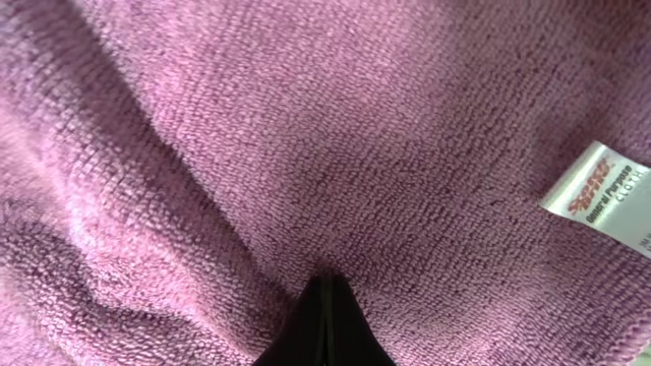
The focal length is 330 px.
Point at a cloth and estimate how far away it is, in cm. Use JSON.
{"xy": [306, 133], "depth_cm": 8.1}
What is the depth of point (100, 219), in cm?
8.1
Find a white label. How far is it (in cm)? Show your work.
Pixel: (600, 193)
Edge pixels: (596, 228), (628, 158)
Span in the image = sqrt((628 - 596)**2 + (228 - 158)**2) = 77 px
Physical span ~ 1.9 cm
Distance = focal length * physical span / span in the image = 330 * 1.9 / 77 = 8.1 cm
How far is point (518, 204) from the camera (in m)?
0.085
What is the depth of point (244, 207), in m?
0.085
